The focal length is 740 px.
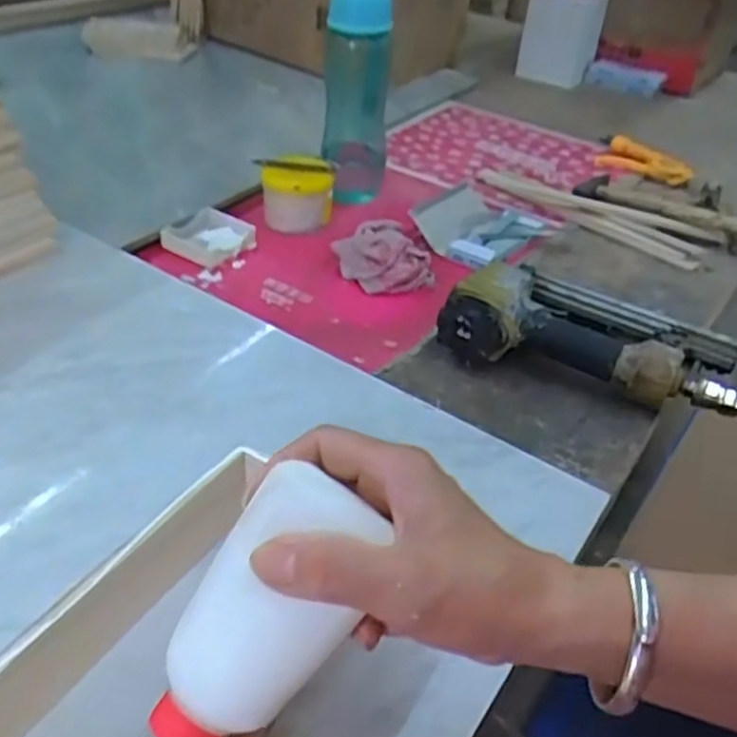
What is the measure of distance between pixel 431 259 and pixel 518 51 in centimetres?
111.1

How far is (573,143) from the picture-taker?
43.16 inches

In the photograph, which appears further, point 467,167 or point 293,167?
point 467,167

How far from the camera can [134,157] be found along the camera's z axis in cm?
93.8

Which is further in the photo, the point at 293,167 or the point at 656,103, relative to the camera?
the point at 656,103

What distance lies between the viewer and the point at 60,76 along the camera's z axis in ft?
3.487

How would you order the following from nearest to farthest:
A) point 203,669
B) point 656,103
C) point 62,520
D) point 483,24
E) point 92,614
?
point 203,669 < point 92,614 < point 62,520 < point 656,103 < point 483,24

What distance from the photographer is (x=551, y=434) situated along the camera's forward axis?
1.933ft

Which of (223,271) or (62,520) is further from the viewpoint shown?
(223,271)

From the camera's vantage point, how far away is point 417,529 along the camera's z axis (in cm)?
29.0

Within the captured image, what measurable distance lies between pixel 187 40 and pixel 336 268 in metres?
0.709

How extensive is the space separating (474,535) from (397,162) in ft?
2.572

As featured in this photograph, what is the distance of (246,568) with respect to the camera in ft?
0.919

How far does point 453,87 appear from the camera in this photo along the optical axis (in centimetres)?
127.7

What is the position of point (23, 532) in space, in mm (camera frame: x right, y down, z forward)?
(-214, 101, 456)

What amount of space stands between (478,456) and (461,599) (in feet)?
0.901

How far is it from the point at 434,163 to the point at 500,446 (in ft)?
1.861

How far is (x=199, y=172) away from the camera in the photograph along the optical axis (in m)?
0.892

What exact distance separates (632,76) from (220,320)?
1103mm

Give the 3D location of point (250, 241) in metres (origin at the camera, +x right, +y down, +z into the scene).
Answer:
(-0.128, -0.138, 0.797)

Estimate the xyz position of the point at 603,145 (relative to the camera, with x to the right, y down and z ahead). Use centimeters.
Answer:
(35.0, -33.2, 110.2)

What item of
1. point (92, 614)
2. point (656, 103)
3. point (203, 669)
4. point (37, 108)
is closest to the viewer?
point (203, 669)

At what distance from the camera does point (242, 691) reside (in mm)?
281
